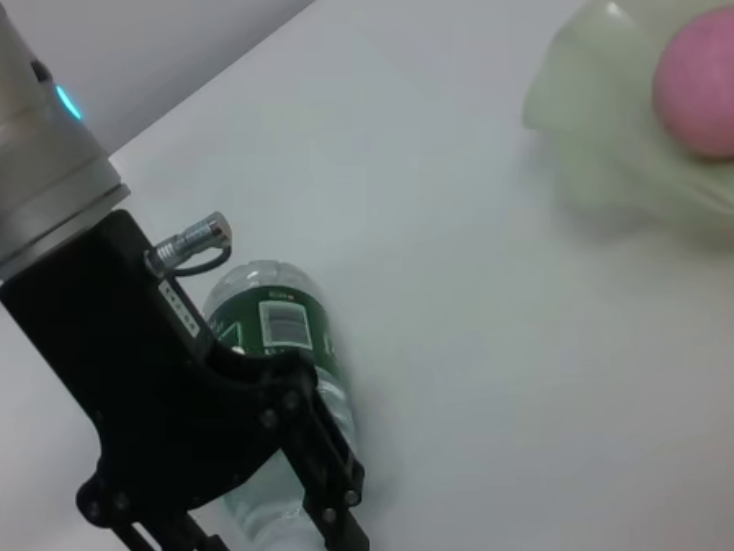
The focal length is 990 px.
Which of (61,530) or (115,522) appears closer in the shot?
(115,522)

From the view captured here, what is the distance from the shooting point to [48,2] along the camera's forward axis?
0.766m

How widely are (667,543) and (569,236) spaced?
17.1 cm

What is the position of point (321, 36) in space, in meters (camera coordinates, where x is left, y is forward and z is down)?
(0.035, 0.763, -0.183)

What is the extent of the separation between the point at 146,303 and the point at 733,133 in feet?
0.854

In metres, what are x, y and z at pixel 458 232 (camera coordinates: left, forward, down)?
(-0.047, 0.504, -0.022)

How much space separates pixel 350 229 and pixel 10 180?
293 millimetres

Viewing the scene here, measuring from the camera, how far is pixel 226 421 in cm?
30.7

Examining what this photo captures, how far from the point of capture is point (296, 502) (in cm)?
36.1

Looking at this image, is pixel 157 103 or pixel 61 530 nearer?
pixel 61 530

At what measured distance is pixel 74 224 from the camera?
11.17 inches

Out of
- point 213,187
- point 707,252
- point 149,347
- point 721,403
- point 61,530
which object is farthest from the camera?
point 213,187

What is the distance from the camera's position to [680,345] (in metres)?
0.386

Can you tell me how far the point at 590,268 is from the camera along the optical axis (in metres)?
0.440

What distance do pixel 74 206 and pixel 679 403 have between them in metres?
0.226

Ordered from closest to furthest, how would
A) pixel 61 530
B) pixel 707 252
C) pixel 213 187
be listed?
pixel 707 252 → pixel 61 530 → pixel 213 187

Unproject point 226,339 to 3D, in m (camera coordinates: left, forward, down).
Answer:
(0.060, 0.423, 0.027)

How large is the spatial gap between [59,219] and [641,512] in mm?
215

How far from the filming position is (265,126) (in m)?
0.699

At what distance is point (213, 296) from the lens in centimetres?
45.7

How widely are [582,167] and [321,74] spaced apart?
0.336 meters

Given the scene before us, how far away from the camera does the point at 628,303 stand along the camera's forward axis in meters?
0.415

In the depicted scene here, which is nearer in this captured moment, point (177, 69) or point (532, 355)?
point (532, 355)
